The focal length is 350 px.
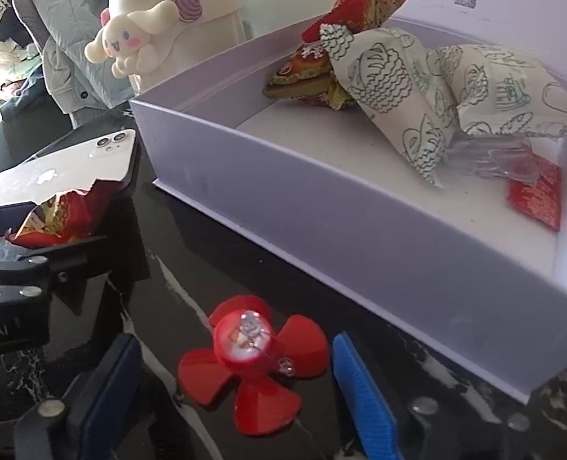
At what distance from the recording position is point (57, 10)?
503 mm

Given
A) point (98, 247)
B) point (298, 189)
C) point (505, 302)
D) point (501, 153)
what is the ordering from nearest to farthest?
point (505, 302)
point (298, 189)
point (98, 247)
point (501, 153)

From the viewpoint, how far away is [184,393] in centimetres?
11.7

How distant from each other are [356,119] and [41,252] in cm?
20.7

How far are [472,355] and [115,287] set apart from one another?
0.161m

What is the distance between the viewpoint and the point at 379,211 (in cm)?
10.3

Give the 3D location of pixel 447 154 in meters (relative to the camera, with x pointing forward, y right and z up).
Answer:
(0.187, 0.098, 0.045)

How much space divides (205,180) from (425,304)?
111 mm

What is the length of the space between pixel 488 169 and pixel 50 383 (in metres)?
0.258

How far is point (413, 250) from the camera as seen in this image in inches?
4.08

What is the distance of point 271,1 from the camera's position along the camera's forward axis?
27.71 inches

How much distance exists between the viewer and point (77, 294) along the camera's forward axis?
0.149 meters

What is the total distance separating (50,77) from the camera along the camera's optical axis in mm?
595

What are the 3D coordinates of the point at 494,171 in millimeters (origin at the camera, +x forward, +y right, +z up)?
(181, 129, 37)

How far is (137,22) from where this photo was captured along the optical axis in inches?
6.72

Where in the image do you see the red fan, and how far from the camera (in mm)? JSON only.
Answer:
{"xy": [254, 364], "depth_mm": 101}

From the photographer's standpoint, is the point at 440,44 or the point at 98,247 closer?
the point at 98,247

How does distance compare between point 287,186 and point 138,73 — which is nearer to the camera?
point 287,186
